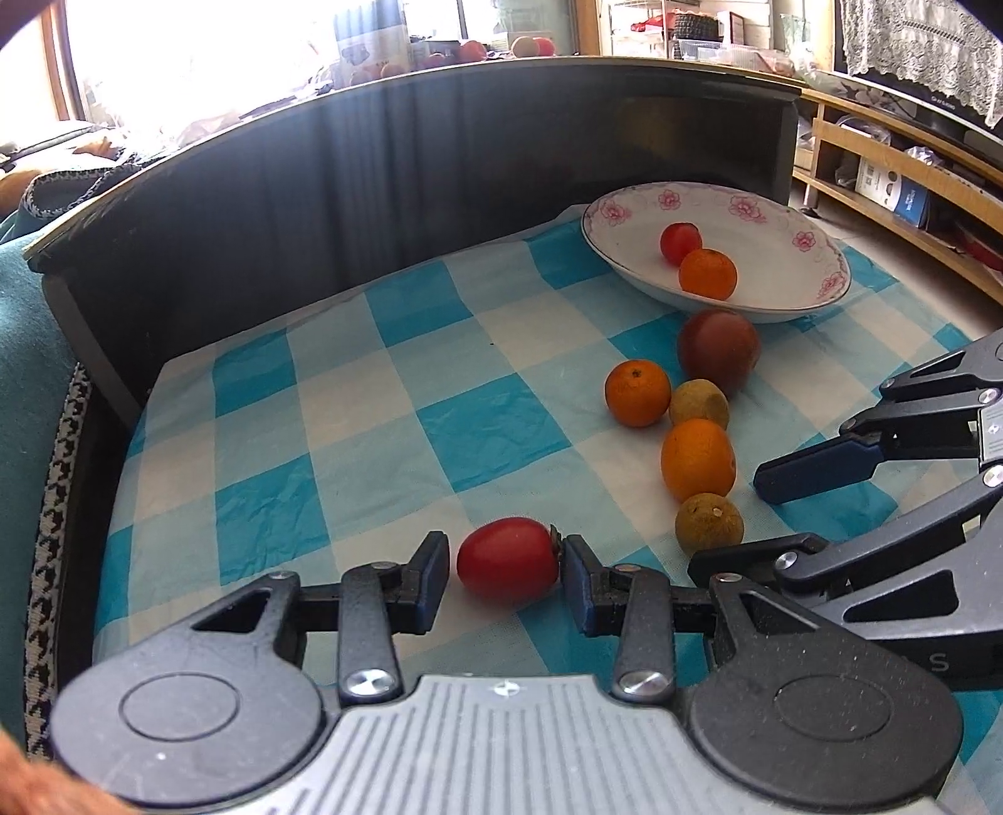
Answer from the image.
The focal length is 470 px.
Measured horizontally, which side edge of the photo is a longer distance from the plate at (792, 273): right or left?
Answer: left
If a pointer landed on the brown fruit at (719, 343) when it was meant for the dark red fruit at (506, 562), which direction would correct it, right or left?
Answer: left
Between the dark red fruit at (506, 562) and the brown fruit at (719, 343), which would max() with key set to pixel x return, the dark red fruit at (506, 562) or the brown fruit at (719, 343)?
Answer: the brown fruit
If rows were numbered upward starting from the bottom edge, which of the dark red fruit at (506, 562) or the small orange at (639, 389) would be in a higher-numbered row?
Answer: the small orange
